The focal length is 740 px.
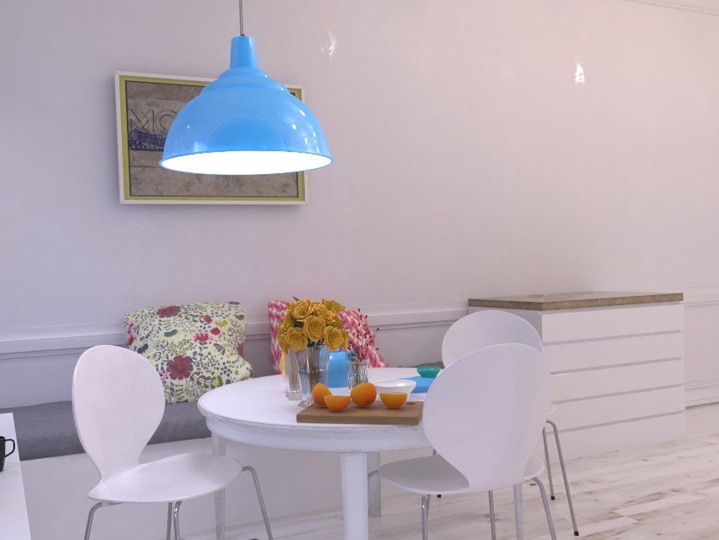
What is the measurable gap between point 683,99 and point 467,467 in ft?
13.9

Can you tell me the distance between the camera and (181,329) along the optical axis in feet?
11.0

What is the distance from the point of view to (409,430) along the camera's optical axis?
2.03m

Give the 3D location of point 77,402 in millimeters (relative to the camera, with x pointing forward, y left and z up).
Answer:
(2102, 811, -380)

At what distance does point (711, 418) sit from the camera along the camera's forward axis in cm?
491

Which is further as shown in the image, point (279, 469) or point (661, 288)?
point (661, 288)

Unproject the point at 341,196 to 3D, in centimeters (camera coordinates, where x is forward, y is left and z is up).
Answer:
(411, 10, 40)

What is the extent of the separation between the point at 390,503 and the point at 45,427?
4.89 ft

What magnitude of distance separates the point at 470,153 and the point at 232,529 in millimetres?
2598

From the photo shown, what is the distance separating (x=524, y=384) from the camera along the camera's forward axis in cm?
206

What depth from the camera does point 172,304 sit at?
12.1 feet

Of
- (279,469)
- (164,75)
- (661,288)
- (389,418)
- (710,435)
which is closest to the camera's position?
(389,418)

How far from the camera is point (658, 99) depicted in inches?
205

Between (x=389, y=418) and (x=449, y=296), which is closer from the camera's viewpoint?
(x=389, y=418)

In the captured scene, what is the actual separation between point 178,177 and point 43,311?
35.3 inches

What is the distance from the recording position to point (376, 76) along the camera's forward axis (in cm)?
421

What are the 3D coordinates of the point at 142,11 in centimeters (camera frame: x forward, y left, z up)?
(363, 106, 126)

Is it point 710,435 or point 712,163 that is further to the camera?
point 712,163

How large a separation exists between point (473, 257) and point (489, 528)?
192cm

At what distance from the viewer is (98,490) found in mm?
2127

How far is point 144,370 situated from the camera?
2436mm

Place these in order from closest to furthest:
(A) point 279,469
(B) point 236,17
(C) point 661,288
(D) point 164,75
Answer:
1. (A) point 279,469
2. (D) point 164,75
3. (B) point 236,17
4. (C) point 661,288

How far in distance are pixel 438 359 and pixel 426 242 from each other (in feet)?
2.28
